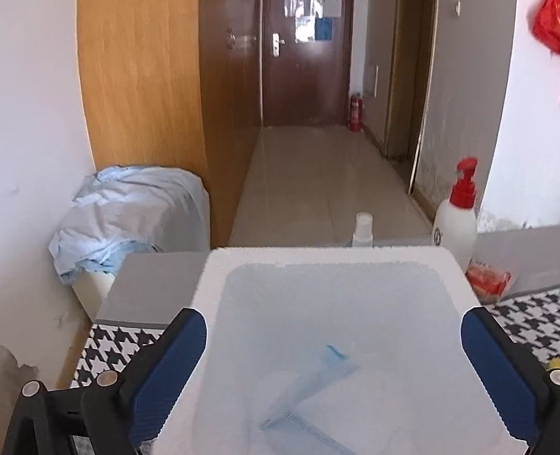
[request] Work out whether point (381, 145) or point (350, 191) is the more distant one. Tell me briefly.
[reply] point (381, 145)
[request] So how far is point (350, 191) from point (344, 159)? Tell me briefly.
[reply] It's about 63 cm.
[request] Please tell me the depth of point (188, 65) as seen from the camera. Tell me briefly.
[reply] About 111 cm from the camera.
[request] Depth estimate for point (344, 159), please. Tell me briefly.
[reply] I'd estimate 279 cm.
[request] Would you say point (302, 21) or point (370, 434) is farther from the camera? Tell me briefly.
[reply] Point (302, 21) lies farther out.
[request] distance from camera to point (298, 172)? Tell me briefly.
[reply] Its depth is about 256 cm.
